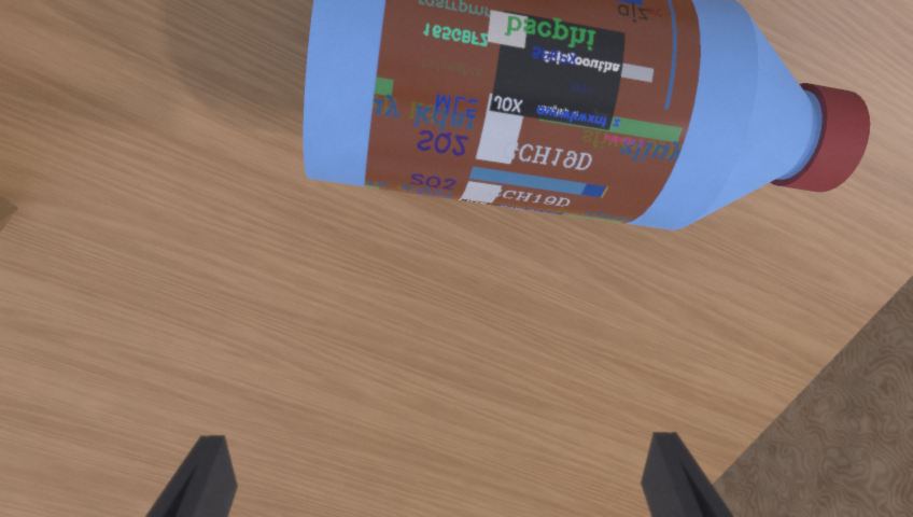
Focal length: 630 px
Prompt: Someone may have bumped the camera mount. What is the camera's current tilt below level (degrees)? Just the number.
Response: 61

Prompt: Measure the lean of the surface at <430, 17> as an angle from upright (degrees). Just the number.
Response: 57

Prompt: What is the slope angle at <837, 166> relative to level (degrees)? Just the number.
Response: 12

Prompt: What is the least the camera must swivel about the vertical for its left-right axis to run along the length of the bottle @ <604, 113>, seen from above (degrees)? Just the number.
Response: 10

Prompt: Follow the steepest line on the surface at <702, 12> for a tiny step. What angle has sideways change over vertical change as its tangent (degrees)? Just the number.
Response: 27

